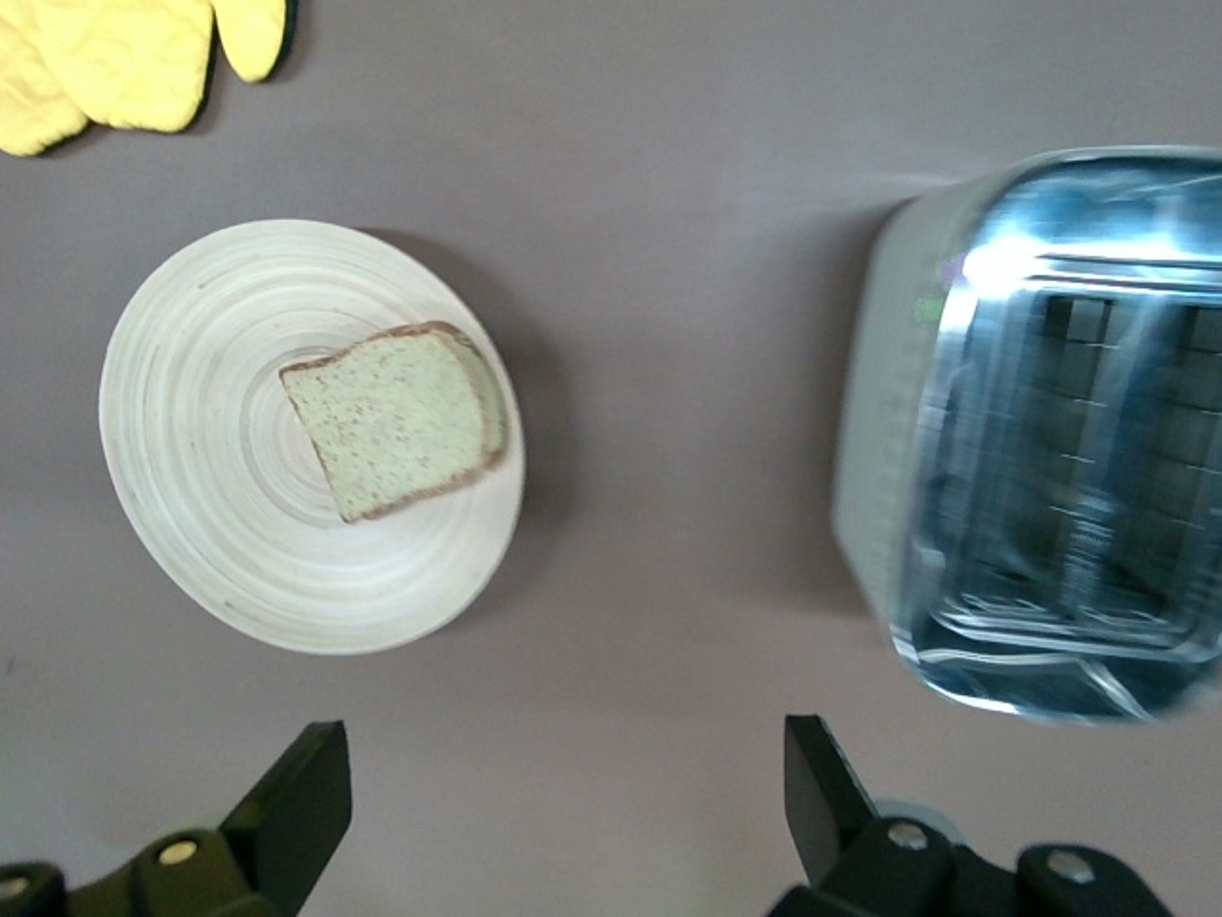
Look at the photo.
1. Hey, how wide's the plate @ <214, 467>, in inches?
About 12.0 inches across.
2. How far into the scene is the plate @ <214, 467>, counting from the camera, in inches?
21.3 inches, roughly.
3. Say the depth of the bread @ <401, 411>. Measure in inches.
Roughly 19.2 inches.
